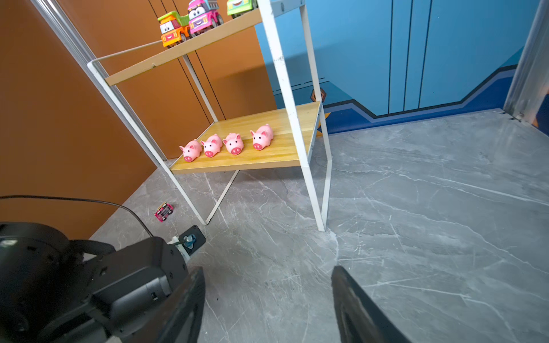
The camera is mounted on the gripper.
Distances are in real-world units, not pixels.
From the spot at pixel <167, 281> to the spot at pixel <347, 266> it is 25.9 centimeters.
Checking the spot at pixel <167, 281> against the spot at pixel <413, 179>, the farther from the camera turns out to be the spot at pixel <413, 179>.
Going straight from the spot at pixel <184, 270> to the spot at pixel <487, 87> covers 74.3 centimeters.
The range from the camera to the spot at pixel <347, 266> is 30.6 centimeters.
The spot at pixel <413, 179> and the spot at pixel <495, 49> are 35.0 centimeters apart.
